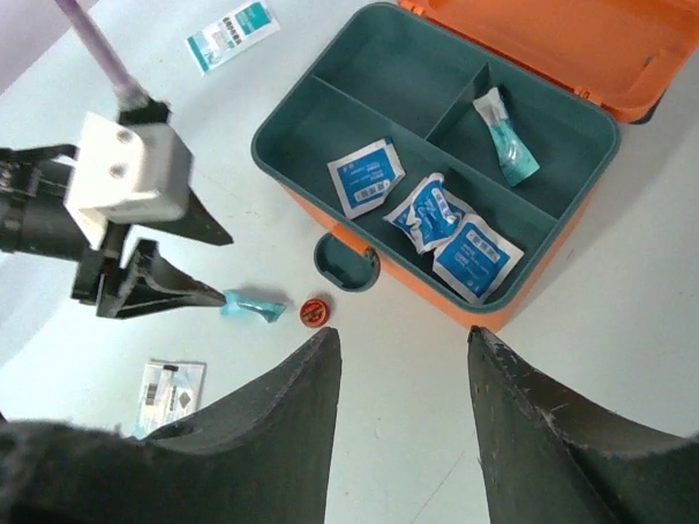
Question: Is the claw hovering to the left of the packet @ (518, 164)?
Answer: yes

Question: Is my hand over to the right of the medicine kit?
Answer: no

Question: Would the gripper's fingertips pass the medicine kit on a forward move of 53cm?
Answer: yes

